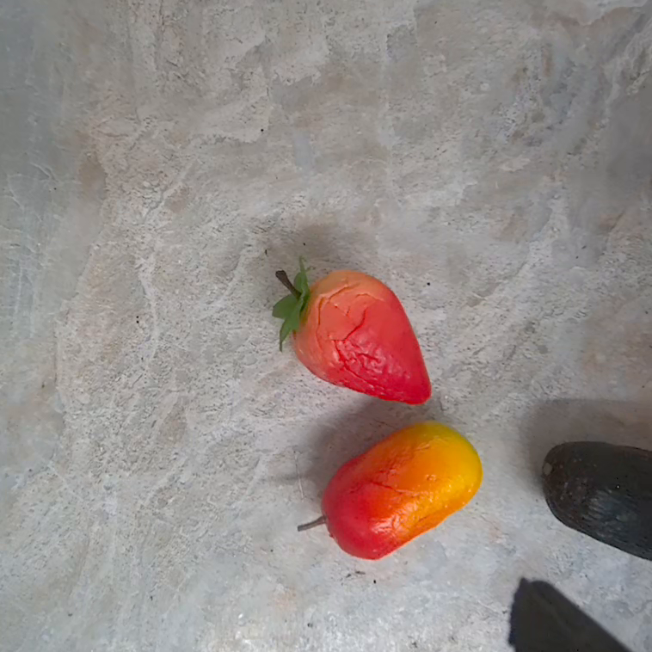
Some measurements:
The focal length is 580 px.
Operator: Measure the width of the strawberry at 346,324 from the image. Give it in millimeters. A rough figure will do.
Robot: Around 70 millimeters, I'd say.
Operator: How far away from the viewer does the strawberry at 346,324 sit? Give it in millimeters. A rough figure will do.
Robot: It's about 267 millimeters away.
